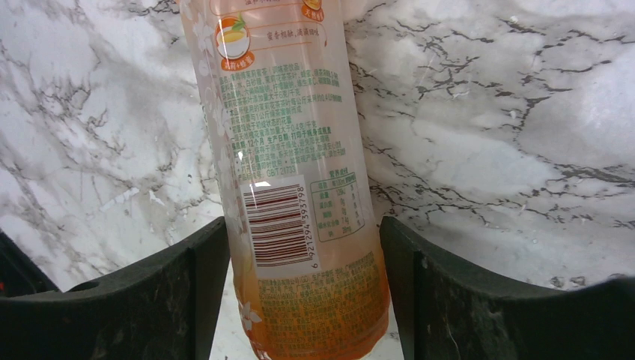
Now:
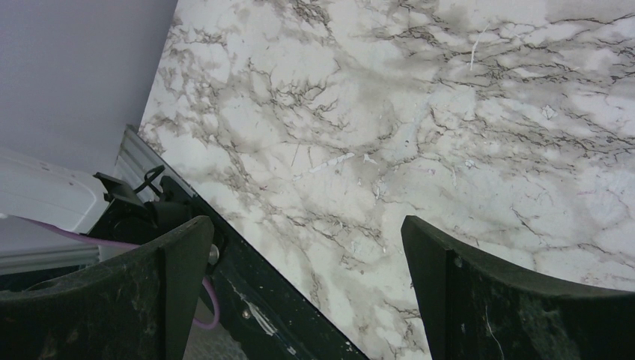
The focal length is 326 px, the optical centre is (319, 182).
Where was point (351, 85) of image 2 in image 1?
[117, 89]
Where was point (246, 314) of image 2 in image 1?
out of view
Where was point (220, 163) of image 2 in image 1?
[12, 191]
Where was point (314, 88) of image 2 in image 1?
[79, 90]
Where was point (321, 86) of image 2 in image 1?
[85, 88]
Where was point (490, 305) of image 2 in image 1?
on the gripper
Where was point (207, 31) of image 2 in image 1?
out of view
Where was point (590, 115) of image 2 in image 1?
[394, 150]
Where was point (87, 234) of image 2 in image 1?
moved
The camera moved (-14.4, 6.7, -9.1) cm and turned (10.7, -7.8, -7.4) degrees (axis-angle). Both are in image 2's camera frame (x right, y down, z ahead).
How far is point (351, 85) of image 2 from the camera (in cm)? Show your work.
In image 1: (117, 89)
Lens distortion: small
Corrected for the turn = (117, 89) rotated by (-10.7, 7.8, 7.4) degrees = (188, 136)
Disparity in x = 188 − 351 = -163 px
Pixels from centre = 188 − 319 = -131 px
Depth = (focal length × move right − pixels from centre × move ahead) ÷ disparity = (326 × (-14.4) − (-131) × (-9.1)) ÷ (-163) = (-4694.4 − 1192.1) ÷ (-163) = -5886.5 ÷ (-163) = 36.1 cm
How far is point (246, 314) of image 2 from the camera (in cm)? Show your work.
In image 1: out of view, so can't triangulate
Depth by eye ≈ 42.7 cm
